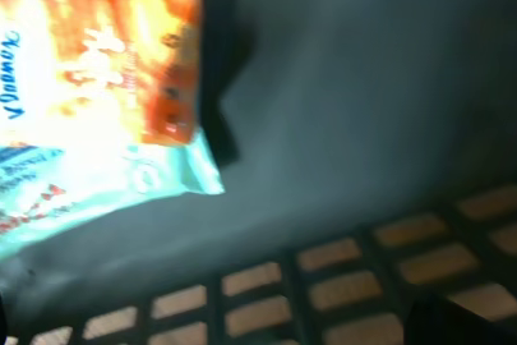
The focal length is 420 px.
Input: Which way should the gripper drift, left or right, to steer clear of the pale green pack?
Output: Right.
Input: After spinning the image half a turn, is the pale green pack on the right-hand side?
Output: Yes.
